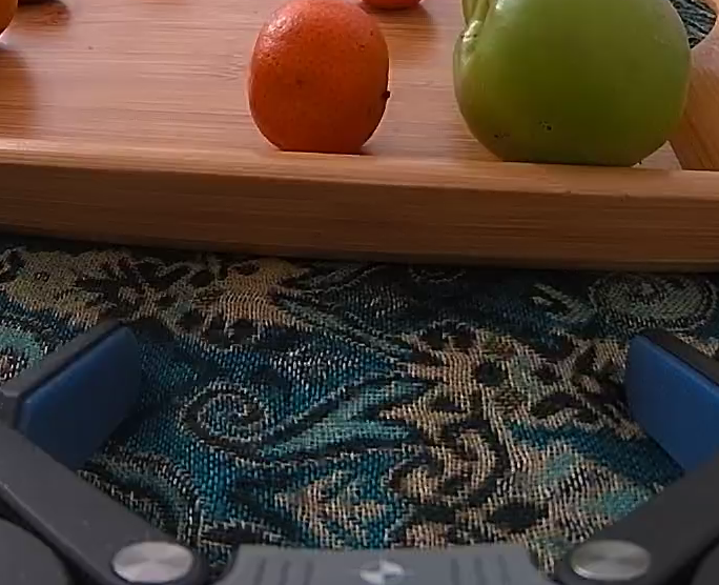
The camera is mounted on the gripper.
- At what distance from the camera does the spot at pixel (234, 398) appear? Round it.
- Roughly 6 in.
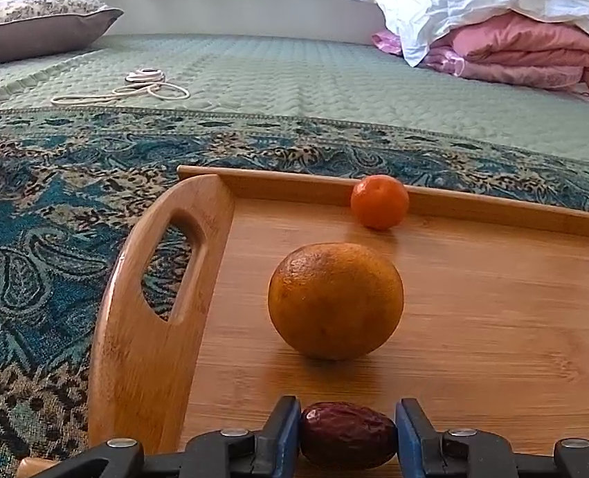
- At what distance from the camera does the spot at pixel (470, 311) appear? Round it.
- Roughly 10 in.
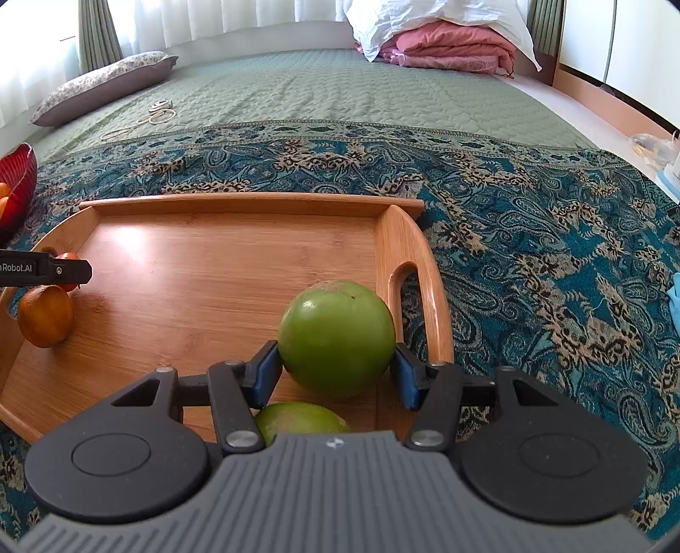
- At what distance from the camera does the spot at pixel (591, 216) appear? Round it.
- Roughly 12 in.
